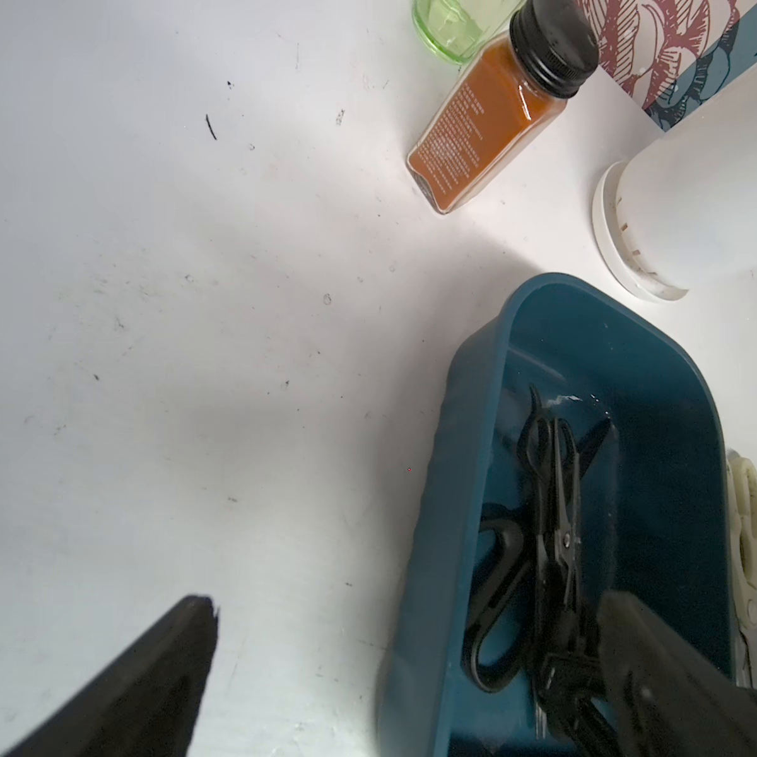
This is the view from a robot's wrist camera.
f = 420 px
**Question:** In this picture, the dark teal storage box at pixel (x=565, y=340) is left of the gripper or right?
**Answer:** For the dark teal storage box at pixel (x=565, y=340), it's right.

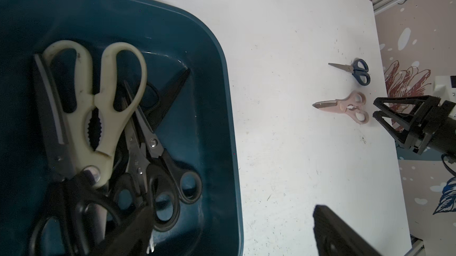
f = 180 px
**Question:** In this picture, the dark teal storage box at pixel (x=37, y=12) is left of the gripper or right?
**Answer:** For the dark teal storage box at pixel (x=37, y=12), it's left.

